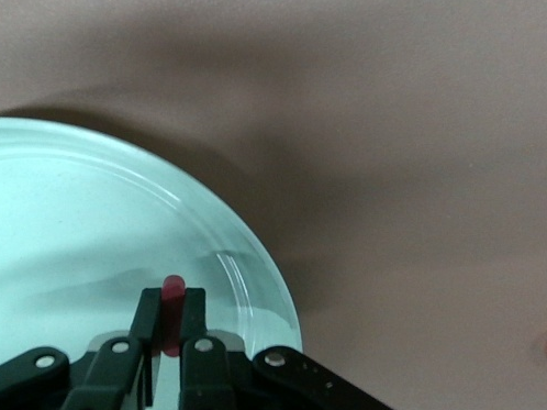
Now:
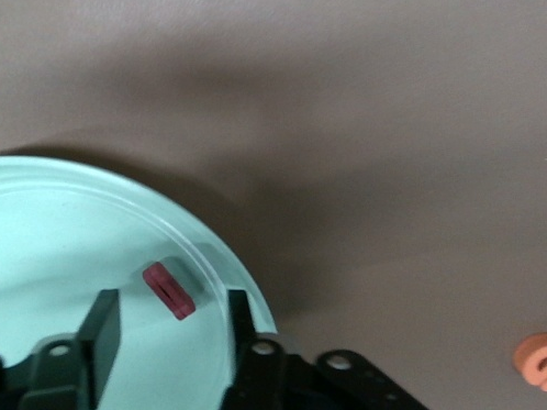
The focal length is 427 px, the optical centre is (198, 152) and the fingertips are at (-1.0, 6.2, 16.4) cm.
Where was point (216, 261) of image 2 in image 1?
[231, 240]
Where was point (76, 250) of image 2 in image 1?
[75, 227]
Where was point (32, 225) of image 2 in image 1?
[25, 199]
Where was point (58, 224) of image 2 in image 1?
[54, 197]
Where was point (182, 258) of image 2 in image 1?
[195, 237]
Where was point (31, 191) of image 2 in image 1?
[22, 159]
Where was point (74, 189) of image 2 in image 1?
[71, 157]
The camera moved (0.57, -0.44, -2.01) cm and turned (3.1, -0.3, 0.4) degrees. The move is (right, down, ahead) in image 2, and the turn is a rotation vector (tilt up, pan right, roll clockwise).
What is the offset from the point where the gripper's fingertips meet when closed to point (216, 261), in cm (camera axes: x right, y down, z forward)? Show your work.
In image 1: (231, 240)
Lens distortion: small
Without the rotation = (231, 240) rotated by (-3.1, 0.3, -0.4) degrees = (234, 264)
Parallax in x = 234 - 216 = 18 px
Pixels from centre = 234 - 198 = 36 px
Depth = (focal length · move right - pixels from centre · move ahead) / parallax = (427 · 0.57 - 36 · (-2.01)) / 18 = (243.39 - (-72.36)) / 18 = 315.75 / 18 = 17.5 cm
Right of the camera = (x - centre x) · depth / focal length = (216 - 198) · 17.5 / 427 = 0.7 cm
Down from the camera = (y - centre y) · depth / focal length = (261 - 152) · 17.5 / 427 = 4.5 cm
From the fingertips = (right, down, depth) - fingertips = (0.7, 4.5, 17.5) - (-1.0, 6.2, 16.4) = (1.7, -1.7, 1.1) cm
Between the fingers? maybe
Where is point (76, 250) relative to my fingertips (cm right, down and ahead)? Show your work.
In image 1: (75, 227)
Lens distortion: small
Without the rotation = (75, 227) rotated by (-3.1, 0.3, -0.4) degrees = (77, 252)
Parallax in y = 252 - 250 = 2 px, too small to triangulate
Depth ≈ 17.7 cm
Right of the camera = (x - centre x) · depth / focal length = (76 - 198) · 17.7 / 427 = -5.1 cm
Down from the camera = (y - centre y) · depth / focal length = (250 - 152) · 17.7 / 427 = 4.1 cm
From the fingertips = (right, down, depth) - fingertips = (-5.1, 4.1, 17.7) - (-1.0, 6.2, 16.4) = (-4.1, -2.1, 1.3) cm
Between the fingers? no
